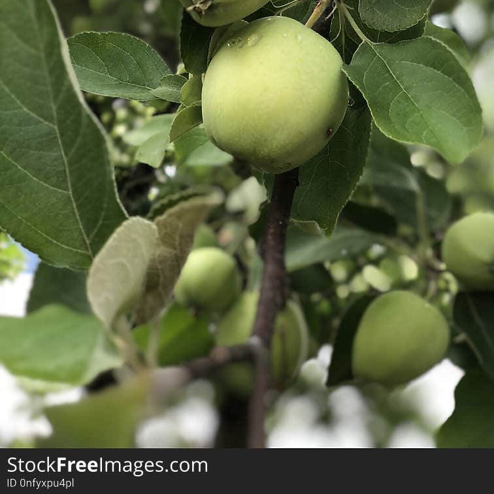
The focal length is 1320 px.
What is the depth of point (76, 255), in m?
0.514
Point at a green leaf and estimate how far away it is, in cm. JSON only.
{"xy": [418, 95], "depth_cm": 54.0}
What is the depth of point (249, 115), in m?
0.506
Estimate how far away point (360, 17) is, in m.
0.567
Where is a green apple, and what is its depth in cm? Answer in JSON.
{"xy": [274, 95], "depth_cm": 50.6}
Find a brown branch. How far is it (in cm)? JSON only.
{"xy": [270, 298], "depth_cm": 47.4}
